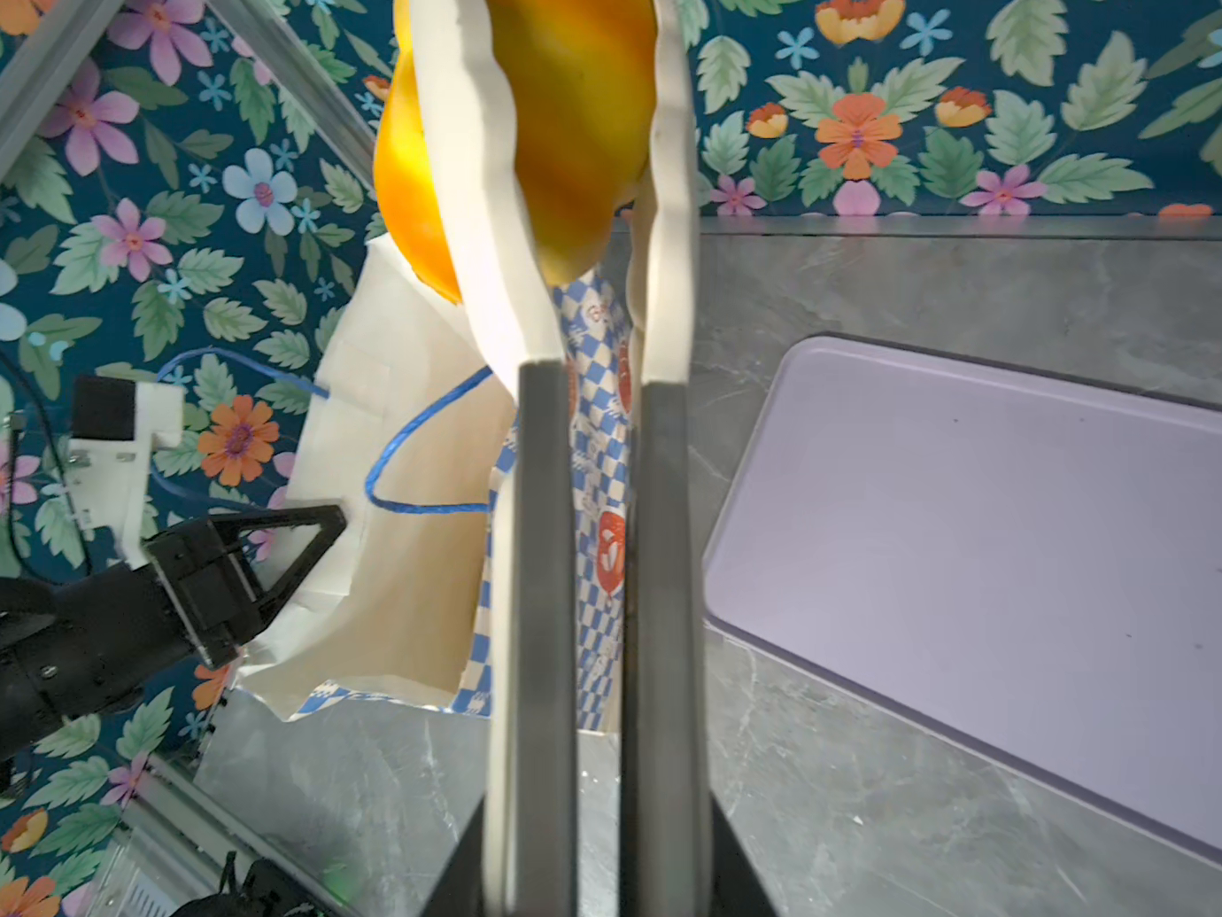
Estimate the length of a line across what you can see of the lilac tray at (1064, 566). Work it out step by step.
Physical size ≈ 27.4 cm
Edges: (997, 761), (1074, 383)
Apparent size = √((1074 - 997)² + (761 - 383)²) = 386 px
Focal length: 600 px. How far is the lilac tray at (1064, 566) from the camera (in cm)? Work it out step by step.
Distance from the camera = focal length × physical size / apparent size = 600 × 27.4 / 386 = 42.6 cm
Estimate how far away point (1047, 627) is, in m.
0.418
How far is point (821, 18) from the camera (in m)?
0.463
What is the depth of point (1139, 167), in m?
0.475
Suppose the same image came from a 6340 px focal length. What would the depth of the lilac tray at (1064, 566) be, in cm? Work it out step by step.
Distance from the camera = focal length × physical size / apparent size = 6340 × 27.4 / 386 = 450.0 cm
